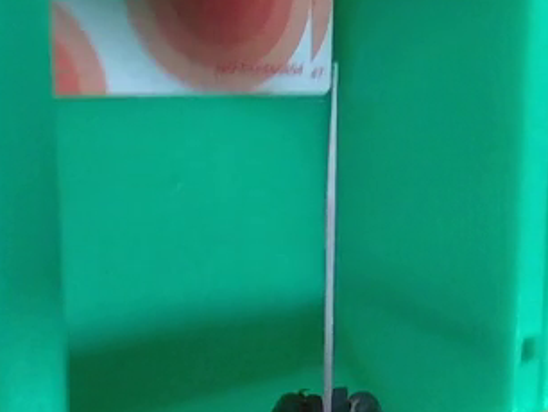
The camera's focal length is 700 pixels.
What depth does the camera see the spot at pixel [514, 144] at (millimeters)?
155 millimeters.

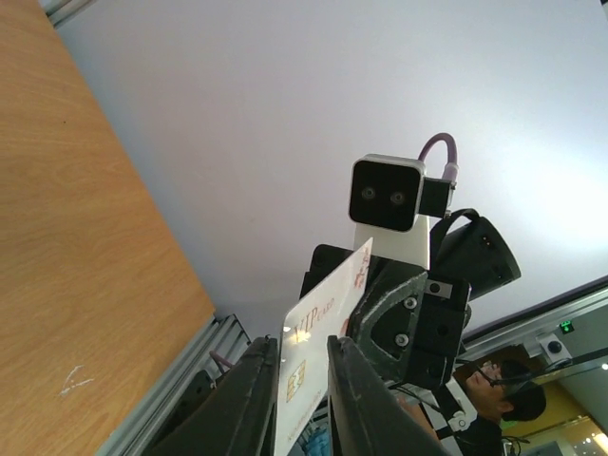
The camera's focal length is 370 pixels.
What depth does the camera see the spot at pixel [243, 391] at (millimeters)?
65 millimeters.

